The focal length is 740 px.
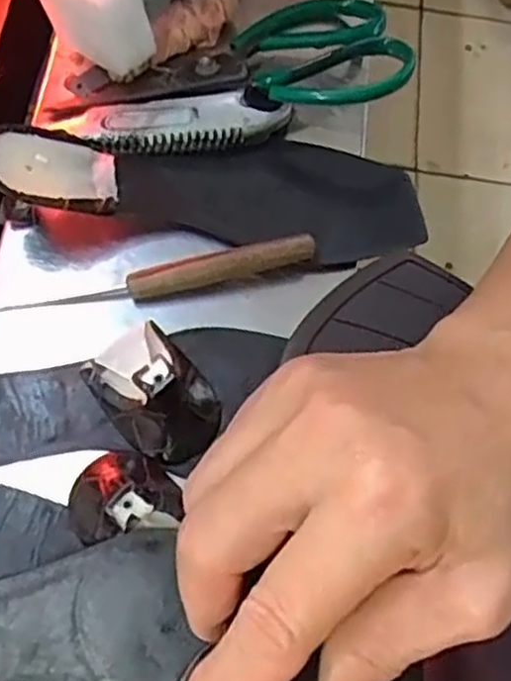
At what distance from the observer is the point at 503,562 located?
0.639 feet

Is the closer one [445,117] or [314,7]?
[314,7]

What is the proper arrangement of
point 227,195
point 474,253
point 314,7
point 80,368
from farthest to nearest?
point 474,253 → point 314,7 → point 227,195 → point 80,368

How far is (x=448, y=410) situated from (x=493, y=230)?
1345mm

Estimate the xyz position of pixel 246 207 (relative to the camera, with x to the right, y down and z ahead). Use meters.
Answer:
(-0.005, -0.076, 0.417)

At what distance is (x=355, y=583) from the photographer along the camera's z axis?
0.593 ft

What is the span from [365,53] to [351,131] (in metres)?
0.048

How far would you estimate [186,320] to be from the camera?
1.312 ft

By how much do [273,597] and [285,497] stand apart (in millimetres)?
24

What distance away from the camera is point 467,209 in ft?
4.763

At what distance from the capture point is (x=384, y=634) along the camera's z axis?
0.669ft

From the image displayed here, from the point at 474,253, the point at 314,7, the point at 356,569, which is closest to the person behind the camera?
the point at 356,569

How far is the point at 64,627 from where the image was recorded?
13.35 inches

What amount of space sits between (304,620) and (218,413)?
0.201 metres

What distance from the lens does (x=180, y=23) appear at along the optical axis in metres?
0.435

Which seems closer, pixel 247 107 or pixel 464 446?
pixel 464 446

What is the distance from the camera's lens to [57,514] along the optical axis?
35.7cm

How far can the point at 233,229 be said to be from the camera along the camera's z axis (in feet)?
1.354

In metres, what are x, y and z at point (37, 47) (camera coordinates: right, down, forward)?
(-0.152, -0.203, 0.500)

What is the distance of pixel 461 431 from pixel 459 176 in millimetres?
1326

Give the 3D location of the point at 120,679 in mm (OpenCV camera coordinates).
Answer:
(-58, 145, 335)

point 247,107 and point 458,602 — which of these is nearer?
point 458,602
